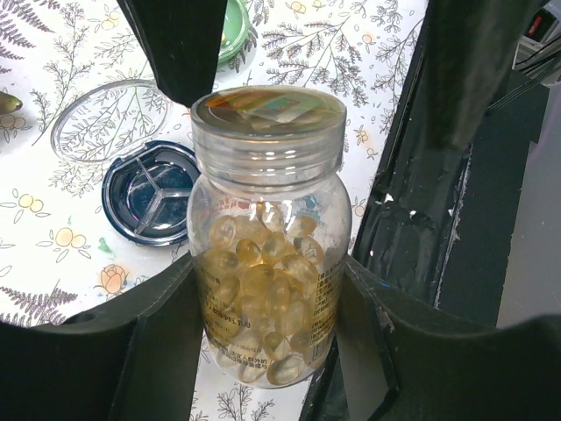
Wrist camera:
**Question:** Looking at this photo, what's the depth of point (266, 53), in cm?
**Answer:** 28.8 cm

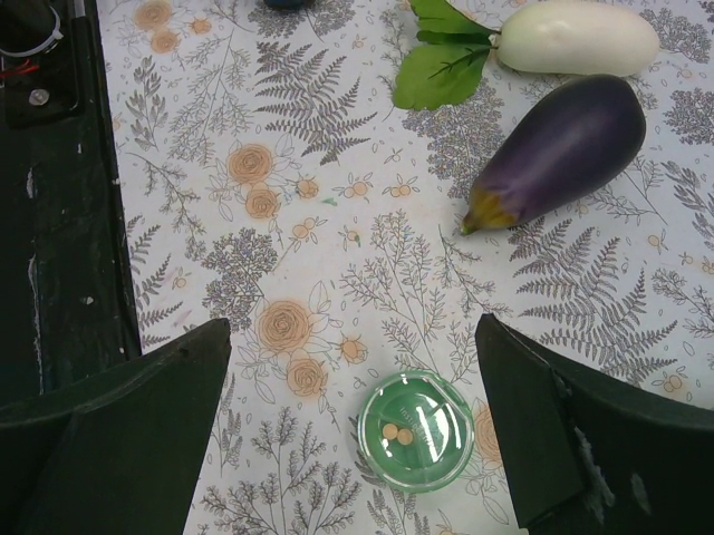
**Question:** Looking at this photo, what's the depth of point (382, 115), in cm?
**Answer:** 38.5 cm

